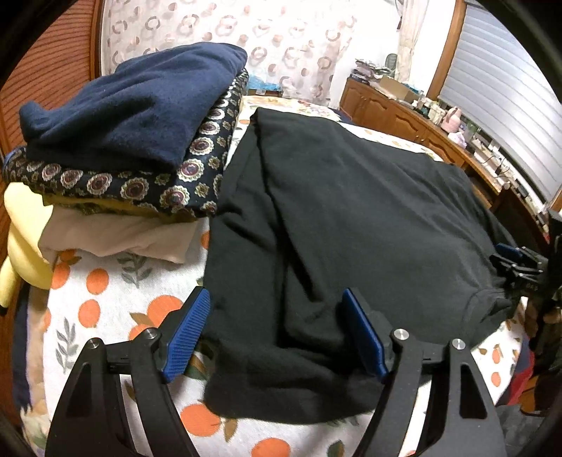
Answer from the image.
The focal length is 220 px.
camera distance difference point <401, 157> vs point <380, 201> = 74 mm
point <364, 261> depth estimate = 130 mm
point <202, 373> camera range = 89 mm
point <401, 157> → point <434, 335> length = 225 mm
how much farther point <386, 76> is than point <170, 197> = 1172 mm
